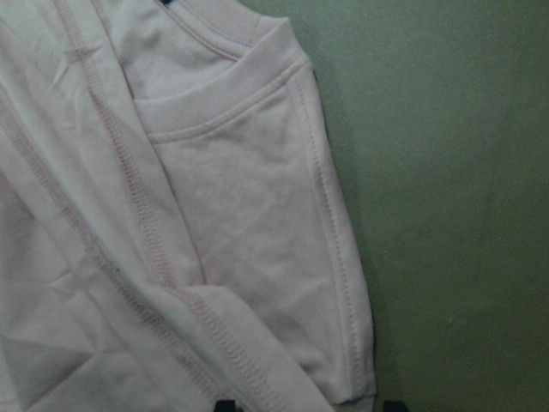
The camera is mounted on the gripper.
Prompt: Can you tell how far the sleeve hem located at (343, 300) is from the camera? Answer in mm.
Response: 150 millimetres

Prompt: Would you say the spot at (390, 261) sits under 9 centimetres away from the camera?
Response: Nope

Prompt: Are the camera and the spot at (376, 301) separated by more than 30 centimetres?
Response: Nope

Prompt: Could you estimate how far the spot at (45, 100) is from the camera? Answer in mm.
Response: 196 millimetres

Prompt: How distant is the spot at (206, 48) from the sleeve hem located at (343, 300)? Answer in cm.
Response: 12.3 centimetres

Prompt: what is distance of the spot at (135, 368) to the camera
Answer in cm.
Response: 16.9 centimetres

